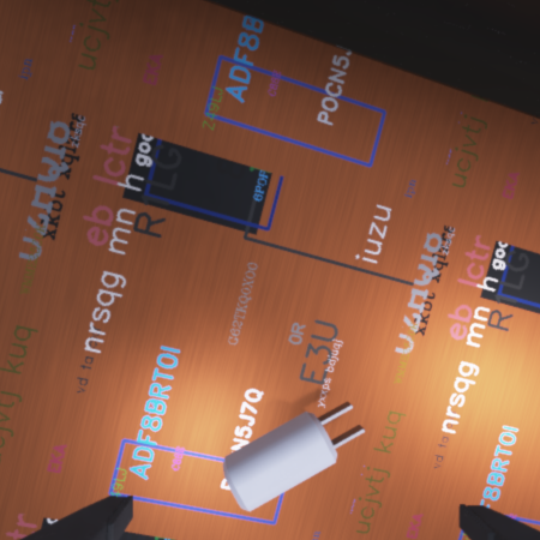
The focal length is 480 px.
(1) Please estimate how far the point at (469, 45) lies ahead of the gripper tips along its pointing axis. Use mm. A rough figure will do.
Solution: 81 mm
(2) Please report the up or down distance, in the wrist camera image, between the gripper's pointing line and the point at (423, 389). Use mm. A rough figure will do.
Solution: Up: 23 mm
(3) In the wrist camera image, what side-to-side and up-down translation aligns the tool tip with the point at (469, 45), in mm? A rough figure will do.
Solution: Right: 89 mm, up: 190 mm
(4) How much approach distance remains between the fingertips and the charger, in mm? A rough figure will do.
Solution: 55 mm
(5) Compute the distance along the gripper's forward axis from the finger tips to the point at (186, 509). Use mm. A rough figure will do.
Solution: 76 mm
